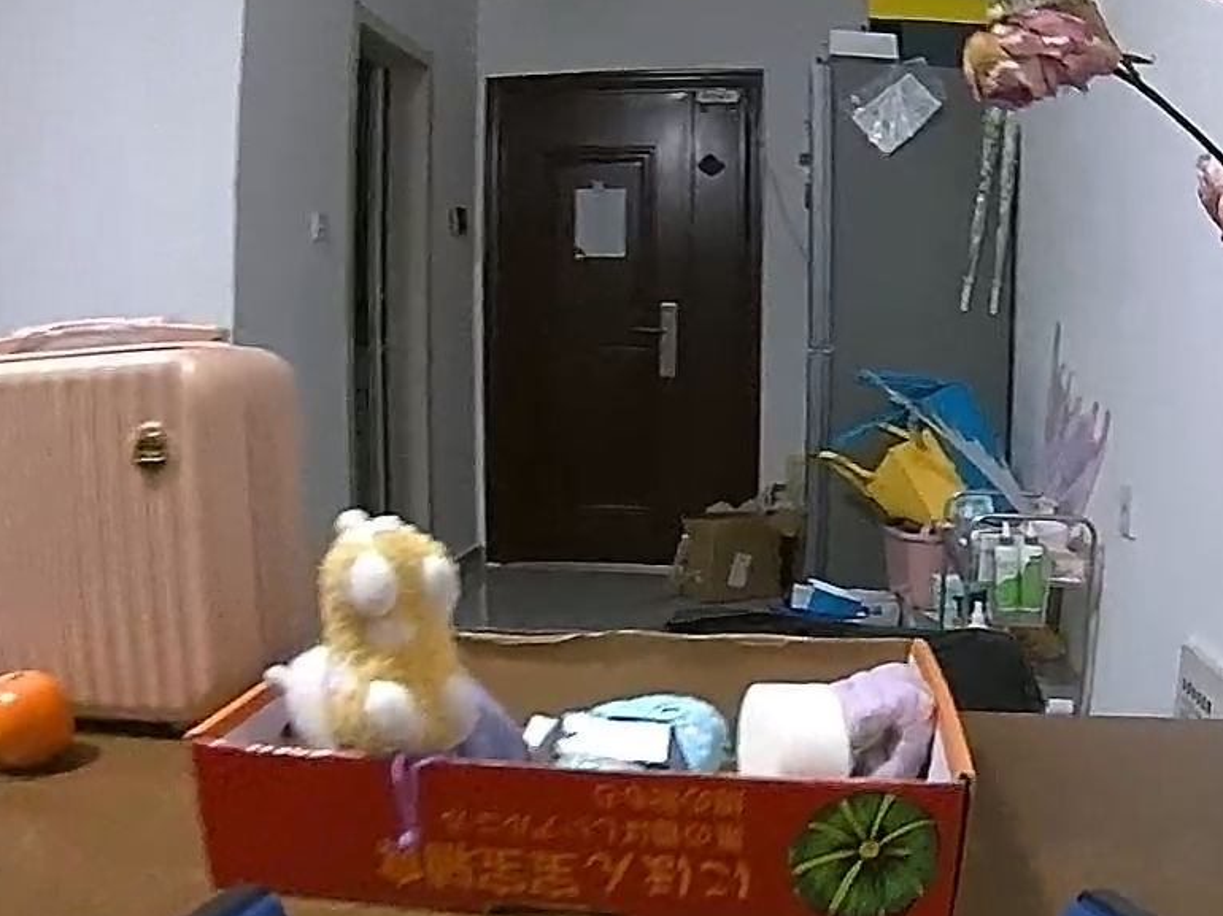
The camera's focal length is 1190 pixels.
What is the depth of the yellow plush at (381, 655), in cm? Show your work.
Real span ≈ 9.6 cm
Edge pixels: (366, 754), (402, 520)
Span in pixels = √((402 - 366)² + (754 - 520)²) = 237 px
Depth = focal length · real span / span in pixels = 1190 · 9.6 / 237 = 48.2 cm
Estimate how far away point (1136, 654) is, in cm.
187.0
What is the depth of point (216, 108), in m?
2.67
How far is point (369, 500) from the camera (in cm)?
400.0
